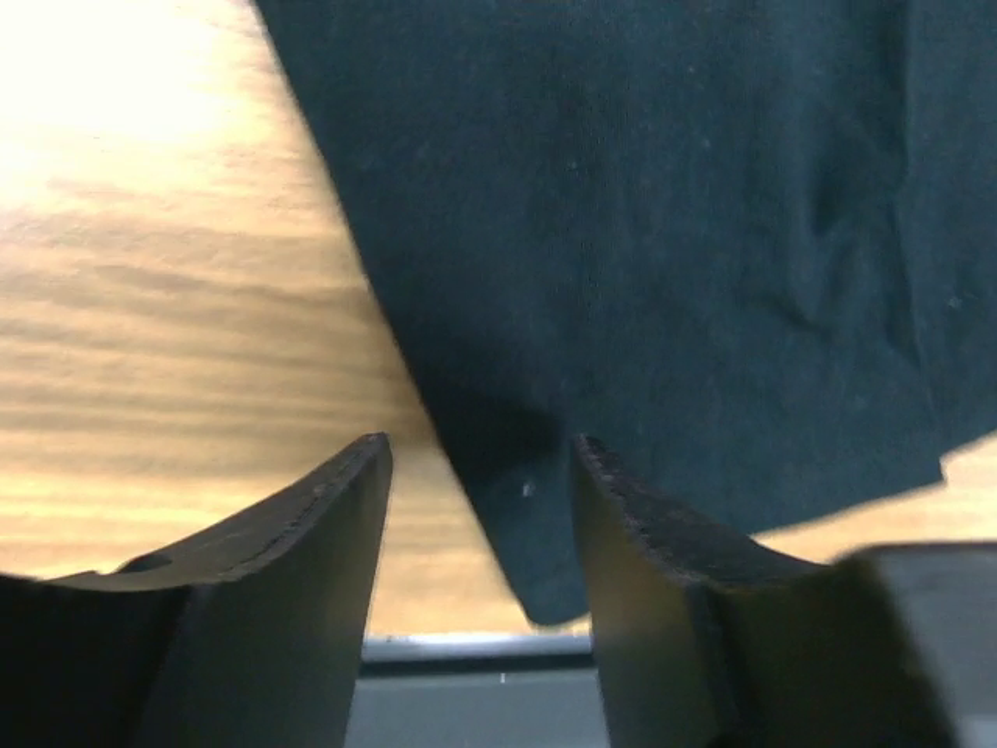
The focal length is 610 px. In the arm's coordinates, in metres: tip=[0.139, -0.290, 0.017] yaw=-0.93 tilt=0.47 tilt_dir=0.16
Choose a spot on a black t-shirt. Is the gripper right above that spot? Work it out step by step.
Black t-shirt: at (687, 232)
Spot straight below the gripper: (470, 426)
Offset right in the image ≈ 0.055 m
Offset up in the image ≈ 0.047 m
Image right, in the arm's axes = (cos(yaw), sin(yaw)) = (cos(-0.93), sin(-0.93)) = (0.598, -0.802)
Image up, in the arm's axes = (-sin(yaw), cos(yaw)) = (0.802, 0.598)
Move = offset right × image right + offset up × image up = 0.055 × (0.598, -0.802) + 0.047 × (0.802, 0.598) = (0.071, -0.016) m
Target = tip + move = (0.139, -0.290) + (0.071, -0.016) = (0.210, -0.306) m
Distance to move = √(0.071² + (-0.016)²) = 0.073 m
Lined up (within 0.02 m)? 0.073 ≥ 0.02, so no
